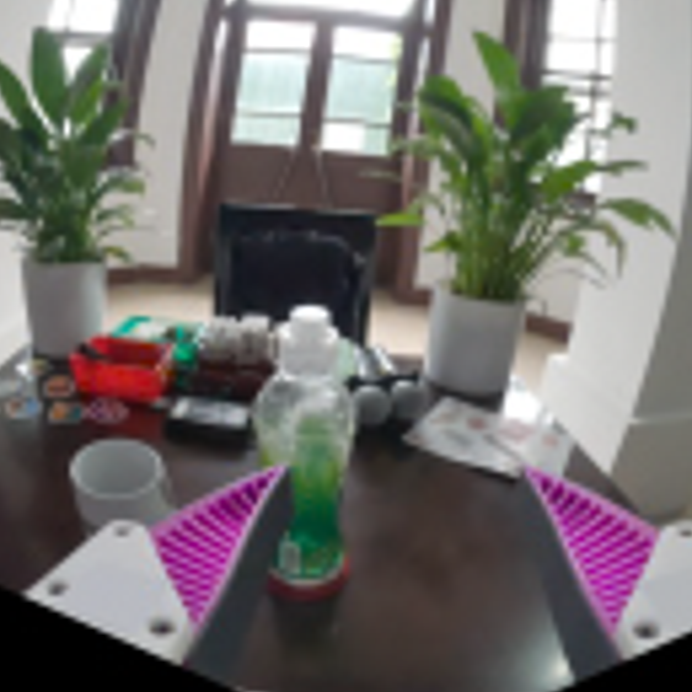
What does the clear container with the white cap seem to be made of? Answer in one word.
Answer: Plastic
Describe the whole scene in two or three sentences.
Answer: A gripper with magenta ribbed fingers reaches over a dark, shiny table holding a clear bottle with green in it, a pale cup, a red container and various small items. Two leafy plants in white pots stand on either side. Behind the table are a black chair and a brown door with glass panes.
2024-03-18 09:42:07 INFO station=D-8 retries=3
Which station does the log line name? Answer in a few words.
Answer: Station D-8
Tell me how far into the scene the point @ (388, 614) sits, measured from the camera. (Unit: m) Digits only.
Answer: 0.34
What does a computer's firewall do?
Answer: It monitors network traffic and blocks connections that its rules don't allow.
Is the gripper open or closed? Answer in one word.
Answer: Open
